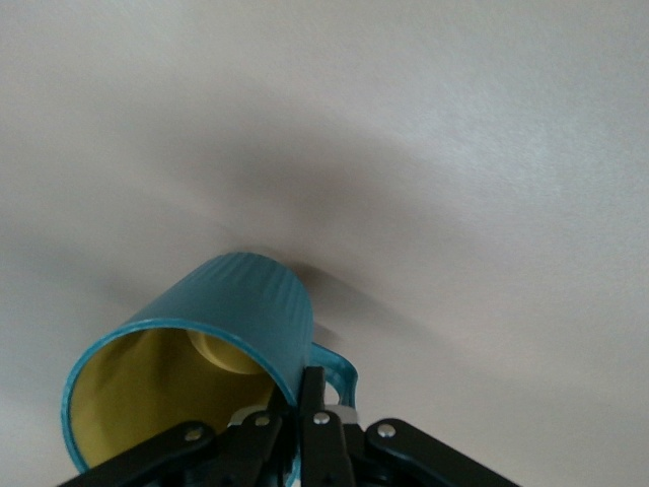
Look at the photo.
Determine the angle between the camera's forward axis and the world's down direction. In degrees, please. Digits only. 16
